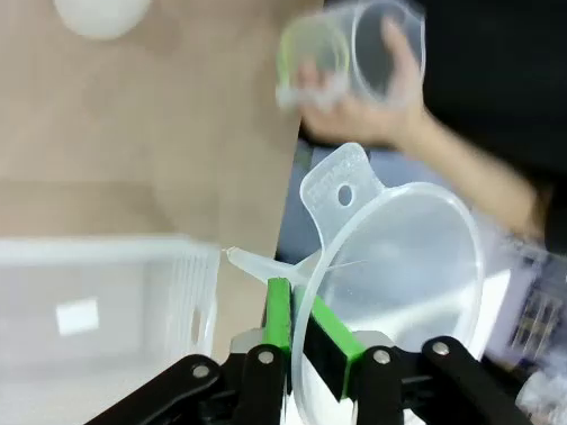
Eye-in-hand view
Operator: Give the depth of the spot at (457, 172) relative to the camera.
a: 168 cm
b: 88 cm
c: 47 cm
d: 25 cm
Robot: c
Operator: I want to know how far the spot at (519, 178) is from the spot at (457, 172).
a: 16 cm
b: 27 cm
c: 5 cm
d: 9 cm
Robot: d
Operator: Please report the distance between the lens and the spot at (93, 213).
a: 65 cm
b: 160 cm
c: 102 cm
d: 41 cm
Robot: d
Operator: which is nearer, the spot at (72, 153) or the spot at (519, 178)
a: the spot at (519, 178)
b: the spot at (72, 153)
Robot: b
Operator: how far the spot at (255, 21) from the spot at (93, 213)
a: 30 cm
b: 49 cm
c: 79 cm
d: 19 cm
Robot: a
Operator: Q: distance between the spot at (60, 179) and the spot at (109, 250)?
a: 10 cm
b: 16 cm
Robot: a
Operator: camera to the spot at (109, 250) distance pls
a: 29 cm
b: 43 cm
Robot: b
